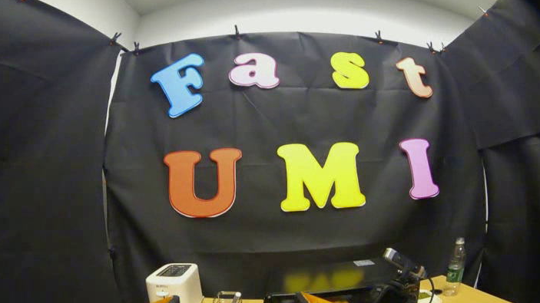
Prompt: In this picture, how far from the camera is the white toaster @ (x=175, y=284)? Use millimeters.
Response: 469

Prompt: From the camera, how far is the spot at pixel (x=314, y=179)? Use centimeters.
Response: 89.5

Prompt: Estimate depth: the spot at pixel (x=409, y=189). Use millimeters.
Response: 870

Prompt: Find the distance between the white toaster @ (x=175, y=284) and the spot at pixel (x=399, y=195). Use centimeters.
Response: 85.6

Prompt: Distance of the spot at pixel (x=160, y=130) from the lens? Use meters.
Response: 0.926

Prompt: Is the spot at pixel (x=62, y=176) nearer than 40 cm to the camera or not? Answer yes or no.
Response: no

